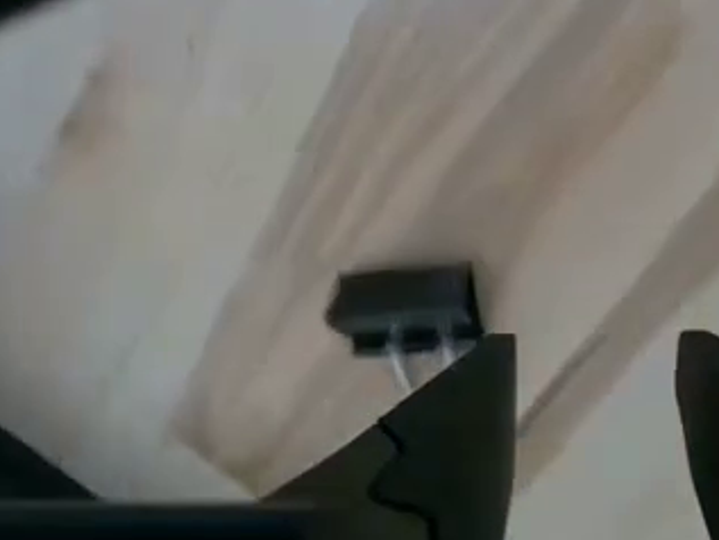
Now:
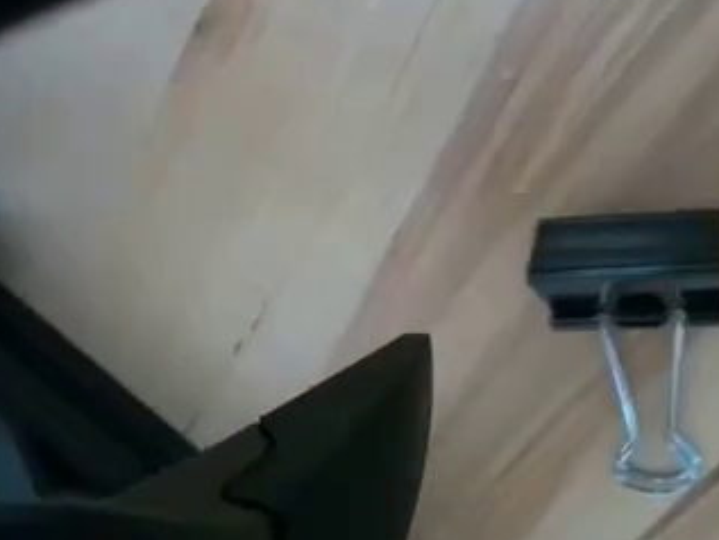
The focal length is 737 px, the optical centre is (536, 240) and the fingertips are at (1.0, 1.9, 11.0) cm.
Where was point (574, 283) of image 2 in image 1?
[369, 321]
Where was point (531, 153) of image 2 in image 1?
[331, 226]
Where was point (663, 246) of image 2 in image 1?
[433, 290]
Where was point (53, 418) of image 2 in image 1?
out of view
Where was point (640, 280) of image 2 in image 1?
[418, 316]
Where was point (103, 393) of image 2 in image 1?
out of view
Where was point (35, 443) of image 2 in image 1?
out of view
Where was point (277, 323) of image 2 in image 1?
[135, 369]
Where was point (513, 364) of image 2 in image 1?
[325, 387]
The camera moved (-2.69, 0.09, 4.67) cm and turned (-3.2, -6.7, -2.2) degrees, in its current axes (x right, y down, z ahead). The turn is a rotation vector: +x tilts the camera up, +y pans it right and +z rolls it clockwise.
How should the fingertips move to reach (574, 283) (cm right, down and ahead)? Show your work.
Match in image 1: (369, 321)
Lens distortion: small
Without the rotation = (369, 321) rotated by (3.2, 6.7, 2.2) degrees = (456, 274)
Disparity in x = 456 − 574 = -118 px
Pixels from centre = 456 − 536 = -80 px
Depth = (focal length × move right − pixels from centre × move ahead) / disparity = (737 × (-2.69) − (-80) × 4.67) / (-118) = (-1982.53 − (-373.6)) / (-118) = -1608.93 / (-118) = 13.6 cm
Right of the camera = (x − centre x) × depth / focal length = (574 − 536) × 13.6 / 737 = 0.7 cm
Down from the camera = (y − centre y) × depth / focal length = (283 − 240) × 13.6 / 737 = 0.8 cm
From the fingertips = (right, down, depth) − fingertips = (0.7, 0.8, 13.6) − (1.0, 1.9, 11.0) = (-0.3, -1.1, 2.6) cm
Between the fingers? no
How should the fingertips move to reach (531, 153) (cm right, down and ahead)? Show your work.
Match in image 1: (331, 226)
Lens distortion: small
Without the rotation = (331, 226) rotated by (3.2, 6.7, 2.2) degrees = (422, 180)
Disparity in x = 422 − 531 = -109 px
Pixels from centre = 422 − 536 = -114 px
Depth = (focal length × move right − pixels from centre × move ahead) / disparity = (737 × (-2.69) − (-114) × 4.67) / (-109) = (-1982.53 − (-532.38)) / (-109) = -1450.15 / (-109) = 13.3 cm
Right of the camera = (x − centre x) × depth / focal length = (531 − 536) × 13.3 / 737 = -0.1 cm
Down from the camera = (y − centre y) × depth / focal length = (153 − 240) × 13.3 / 737 = -1.6 cm
From the fingertips = (right, down, depth) − fingertips = (-0.1, -1.6, 13.3) − (1.0, 1.9, 11.0) = (-1.1, -3.5, 2.3) cm
Between the fingers? no
